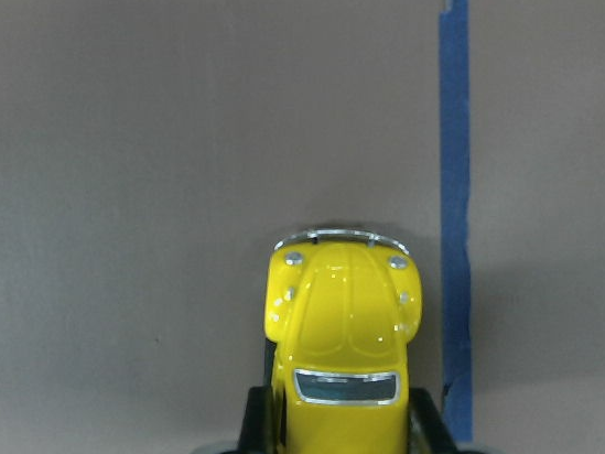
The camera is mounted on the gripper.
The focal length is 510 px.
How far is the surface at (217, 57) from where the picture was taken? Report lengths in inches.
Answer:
about 6.6 inches
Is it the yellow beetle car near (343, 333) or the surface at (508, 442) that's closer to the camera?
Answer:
the yellow beetle car near (343, 333)
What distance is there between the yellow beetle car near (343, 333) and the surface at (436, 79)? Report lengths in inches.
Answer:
about 3.5 inches
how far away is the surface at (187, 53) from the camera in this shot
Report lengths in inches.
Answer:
about 6.5 inches
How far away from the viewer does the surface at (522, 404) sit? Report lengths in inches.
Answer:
about 7.1 inches
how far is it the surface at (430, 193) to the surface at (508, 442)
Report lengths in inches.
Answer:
about 3.7 inches
